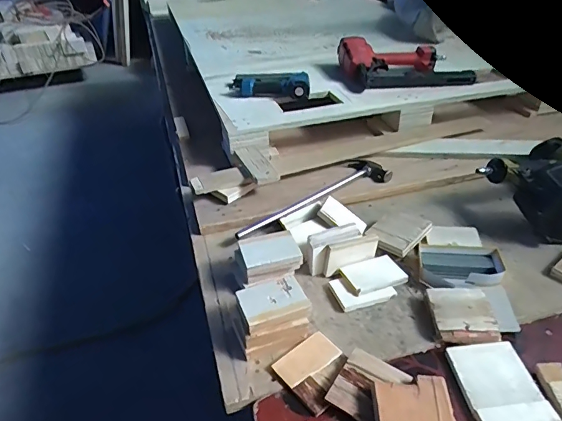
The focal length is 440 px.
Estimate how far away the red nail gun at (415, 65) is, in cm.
116.8
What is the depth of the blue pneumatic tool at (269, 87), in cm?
111.8
